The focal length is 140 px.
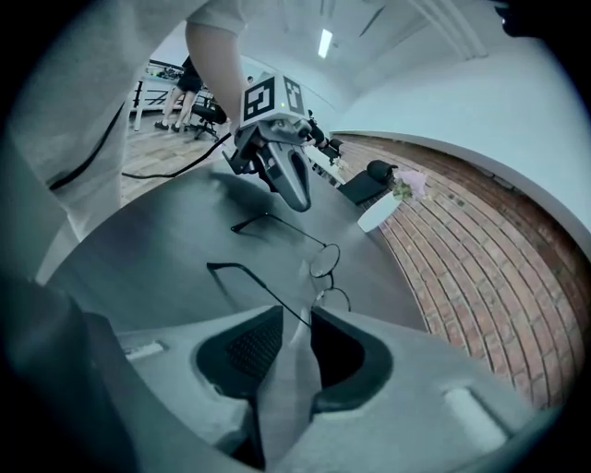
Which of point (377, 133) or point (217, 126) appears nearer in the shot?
point (377, 133)

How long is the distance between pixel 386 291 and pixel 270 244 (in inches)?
13.33

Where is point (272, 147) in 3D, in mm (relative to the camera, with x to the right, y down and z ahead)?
(-32, -118, 163)

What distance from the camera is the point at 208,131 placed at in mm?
1905

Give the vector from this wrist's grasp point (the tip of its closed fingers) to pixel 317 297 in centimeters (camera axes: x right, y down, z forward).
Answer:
(3.5, 3.0, 7.2)

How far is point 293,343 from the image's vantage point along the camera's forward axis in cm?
12.1

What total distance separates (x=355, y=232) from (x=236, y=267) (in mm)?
434

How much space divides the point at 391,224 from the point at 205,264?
99.2cm

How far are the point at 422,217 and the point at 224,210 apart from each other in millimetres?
928

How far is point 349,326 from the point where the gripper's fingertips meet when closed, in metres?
0.053

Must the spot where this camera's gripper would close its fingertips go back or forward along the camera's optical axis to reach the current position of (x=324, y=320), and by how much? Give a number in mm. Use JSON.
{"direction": "back", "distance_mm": 25}

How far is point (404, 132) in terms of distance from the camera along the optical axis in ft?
2.701

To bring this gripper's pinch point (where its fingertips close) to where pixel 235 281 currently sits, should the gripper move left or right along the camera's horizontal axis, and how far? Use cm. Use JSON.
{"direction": "left", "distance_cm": 5.4}

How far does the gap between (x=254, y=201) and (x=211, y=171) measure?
0.100 metres

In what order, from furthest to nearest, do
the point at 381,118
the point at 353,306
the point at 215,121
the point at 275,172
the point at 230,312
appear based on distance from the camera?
the point at 215,121 → the point at 381,118 → the point at 353,306 → the point at 275,172 → the point at 230,312

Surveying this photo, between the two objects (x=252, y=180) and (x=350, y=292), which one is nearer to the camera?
(x=350, y=292)

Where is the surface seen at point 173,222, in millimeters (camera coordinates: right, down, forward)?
(-135, -16, 122)

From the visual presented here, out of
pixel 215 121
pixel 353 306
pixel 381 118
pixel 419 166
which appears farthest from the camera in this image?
pixel 215 121

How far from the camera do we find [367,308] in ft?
0.750

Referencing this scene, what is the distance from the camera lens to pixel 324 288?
198mm

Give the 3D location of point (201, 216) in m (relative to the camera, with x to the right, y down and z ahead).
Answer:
(-0.116, -0.025, 0.150)

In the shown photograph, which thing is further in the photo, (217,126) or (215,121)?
(217,126)

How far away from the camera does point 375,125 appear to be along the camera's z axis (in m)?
1.320

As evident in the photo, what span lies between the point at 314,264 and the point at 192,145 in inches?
98.31

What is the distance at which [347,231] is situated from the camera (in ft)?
1.388

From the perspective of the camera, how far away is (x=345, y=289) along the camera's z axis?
0.226 metres

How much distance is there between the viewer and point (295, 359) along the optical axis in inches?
4.31
